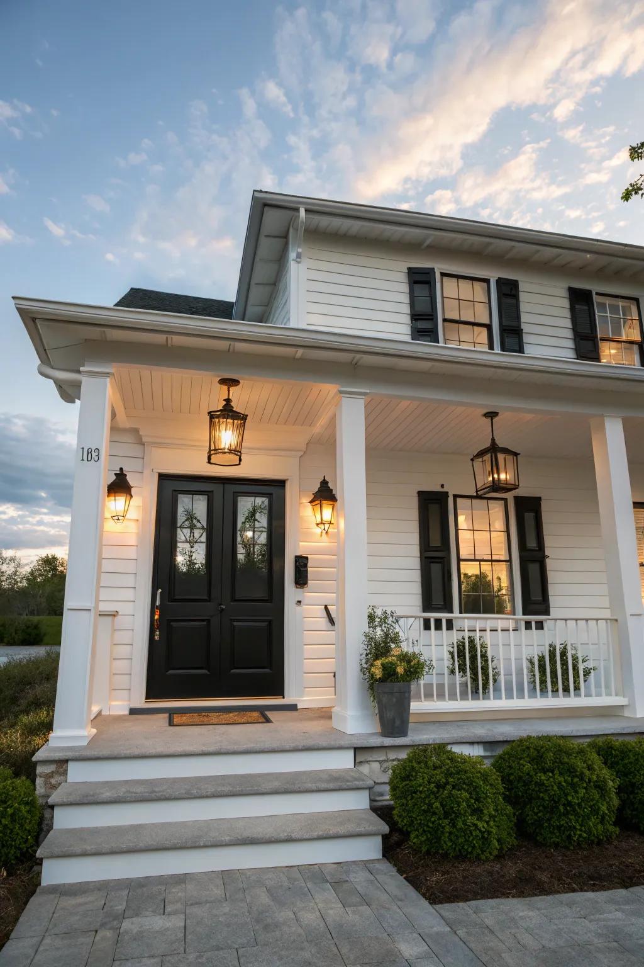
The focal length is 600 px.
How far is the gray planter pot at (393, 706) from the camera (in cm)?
403.1
